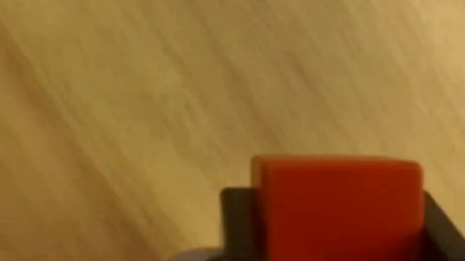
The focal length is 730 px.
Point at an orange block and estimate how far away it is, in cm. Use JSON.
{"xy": [341, 204], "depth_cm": 14.9}
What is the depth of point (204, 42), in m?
0.21
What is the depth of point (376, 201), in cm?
14.9
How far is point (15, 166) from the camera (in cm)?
19.5
